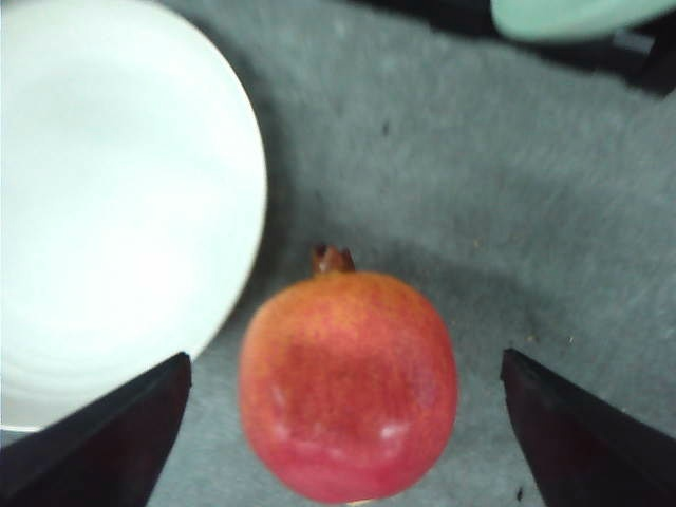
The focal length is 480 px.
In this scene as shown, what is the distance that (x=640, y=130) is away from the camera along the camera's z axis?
0.203m

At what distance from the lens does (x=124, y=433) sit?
92 mm

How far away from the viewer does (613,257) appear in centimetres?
19.8

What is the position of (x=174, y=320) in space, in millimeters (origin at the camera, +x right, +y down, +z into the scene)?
(-77, 30, 213)

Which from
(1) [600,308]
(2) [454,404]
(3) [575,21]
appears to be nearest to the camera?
(3) [575,21]

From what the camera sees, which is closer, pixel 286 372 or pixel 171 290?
pixel 286 372

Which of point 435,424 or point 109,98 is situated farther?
point 109,98

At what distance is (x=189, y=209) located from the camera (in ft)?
0.738

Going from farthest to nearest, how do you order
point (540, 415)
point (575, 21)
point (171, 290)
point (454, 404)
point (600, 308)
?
point (171, 290) > point (600, 308) > point (454, 404) > point (575, 21) > point (540, 415)

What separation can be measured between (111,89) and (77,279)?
0.095 metres

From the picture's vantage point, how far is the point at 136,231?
0.747ft

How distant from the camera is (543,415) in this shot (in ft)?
0.338

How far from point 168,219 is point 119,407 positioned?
146mm

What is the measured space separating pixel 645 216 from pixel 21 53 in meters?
0.300

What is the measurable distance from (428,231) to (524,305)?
0.166ft

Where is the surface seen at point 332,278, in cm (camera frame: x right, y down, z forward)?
(-0.5, 0.9, 16.0)

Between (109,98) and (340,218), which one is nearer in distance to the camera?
(340,218)

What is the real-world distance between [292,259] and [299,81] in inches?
3.33

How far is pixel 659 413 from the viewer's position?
7.47 inches

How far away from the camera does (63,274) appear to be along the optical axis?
0.230 meters

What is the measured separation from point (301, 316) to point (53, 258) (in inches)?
6.05

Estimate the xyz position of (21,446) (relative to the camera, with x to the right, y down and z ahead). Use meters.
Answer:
(-0.054, 0.032, 0.079)

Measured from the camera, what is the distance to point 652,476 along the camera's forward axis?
72 mm
